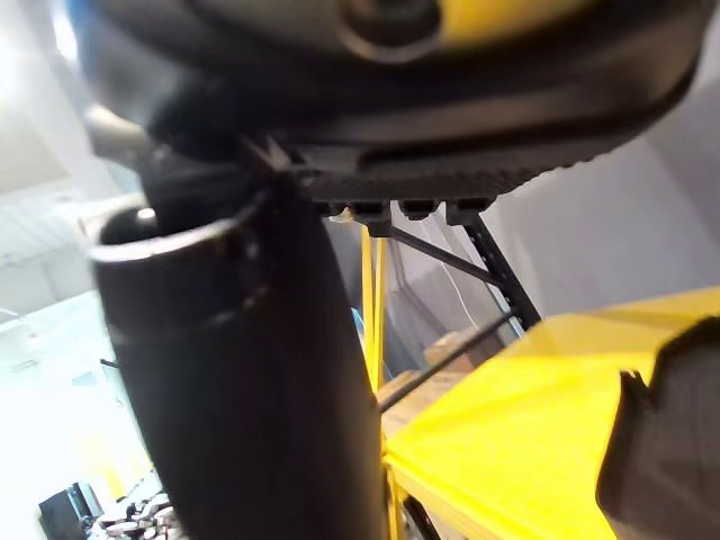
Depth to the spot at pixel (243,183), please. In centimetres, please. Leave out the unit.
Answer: 5.5
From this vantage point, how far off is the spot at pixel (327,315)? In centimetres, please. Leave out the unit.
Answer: 6.2
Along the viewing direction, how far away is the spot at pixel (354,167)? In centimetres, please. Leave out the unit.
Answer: 6.6
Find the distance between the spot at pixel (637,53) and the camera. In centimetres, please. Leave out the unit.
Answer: 4.5
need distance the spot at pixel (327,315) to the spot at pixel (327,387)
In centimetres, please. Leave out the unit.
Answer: 1.3
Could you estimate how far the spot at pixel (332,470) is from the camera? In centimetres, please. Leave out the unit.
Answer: 6.1
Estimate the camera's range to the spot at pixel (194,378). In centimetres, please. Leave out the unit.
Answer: 5.0
